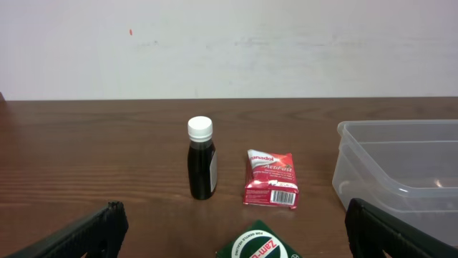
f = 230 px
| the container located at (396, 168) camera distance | 33.3 cm. |
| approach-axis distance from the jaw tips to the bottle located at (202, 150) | 17.2 cm. |
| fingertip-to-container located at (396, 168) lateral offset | Right 24.1 cm. |
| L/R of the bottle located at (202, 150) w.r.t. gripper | Left. |
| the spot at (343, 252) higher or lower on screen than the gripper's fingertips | Lower. |
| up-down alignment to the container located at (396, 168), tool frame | Down 12.4 cm. |
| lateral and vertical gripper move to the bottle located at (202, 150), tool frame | Left 3.3 cm / down 7.6 cm. |
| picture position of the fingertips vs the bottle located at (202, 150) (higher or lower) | Lower. |
